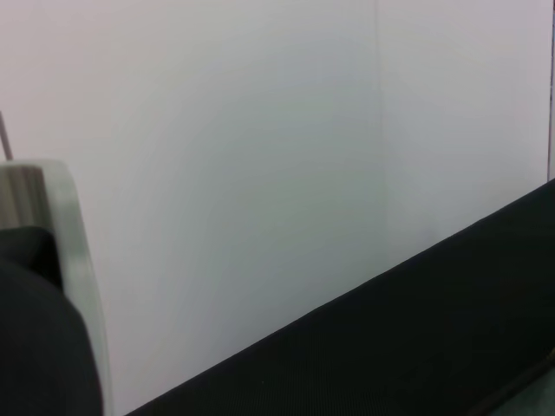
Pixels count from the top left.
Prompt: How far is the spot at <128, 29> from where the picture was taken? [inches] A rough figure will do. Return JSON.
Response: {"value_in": 12}

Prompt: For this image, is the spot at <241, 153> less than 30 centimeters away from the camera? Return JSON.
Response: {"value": false}

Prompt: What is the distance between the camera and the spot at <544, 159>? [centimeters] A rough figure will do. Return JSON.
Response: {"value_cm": 69}

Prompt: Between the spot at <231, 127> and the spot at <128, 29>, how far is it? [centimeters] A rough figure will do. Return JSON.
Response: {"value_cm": 10}

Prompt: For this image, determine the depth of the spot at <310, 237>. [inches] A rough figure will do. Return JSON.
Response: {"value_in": 18}

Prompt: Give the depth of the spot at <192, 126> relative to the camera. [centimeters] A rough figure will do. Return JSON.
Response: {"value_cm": 36}

